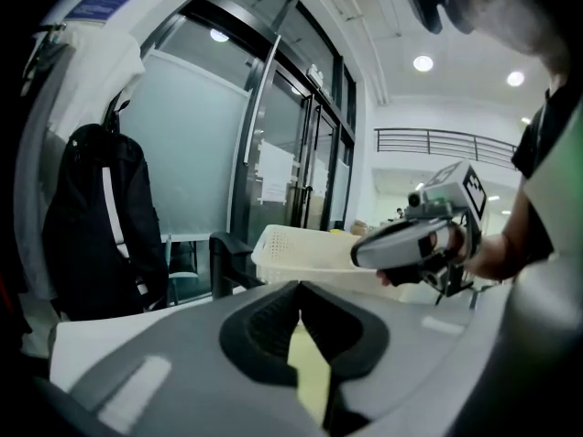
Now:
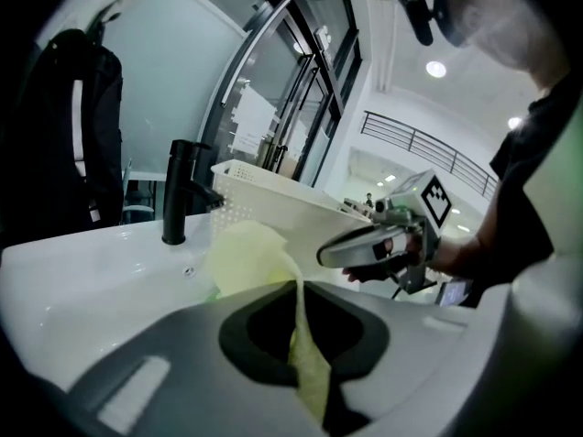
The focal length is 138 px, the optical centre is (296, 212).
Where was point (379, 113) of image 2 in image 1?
[389, 126]
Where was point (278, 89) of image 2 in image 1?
[290, 135]
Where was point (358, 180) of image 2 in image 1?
[388, 197]
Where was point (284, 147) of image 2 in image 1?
[309, 188]
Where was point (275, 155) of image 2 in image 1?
[302, 197]
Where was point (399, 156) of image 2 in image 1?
[421, 162]
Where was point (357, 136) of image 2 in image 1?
[374, 156]
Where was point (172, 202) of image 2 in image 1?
[219, 287]
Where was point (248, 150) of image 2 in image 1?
[277, 199]
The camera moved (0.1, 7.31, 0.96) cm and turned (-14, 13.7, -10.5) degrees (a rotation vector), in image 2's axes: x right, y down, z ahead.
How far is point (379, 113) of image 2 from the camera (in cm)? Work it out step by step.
In image 1: (389, 126)
Lens distortion: too large to triangulate
Depth by eye ≈ 331.9 cm
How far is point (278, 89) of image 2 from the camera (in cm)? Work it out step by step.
In image 1: (290, 135)
Lens distortion: too large to triangulate
Depth by eye ≈ 113.4 cm
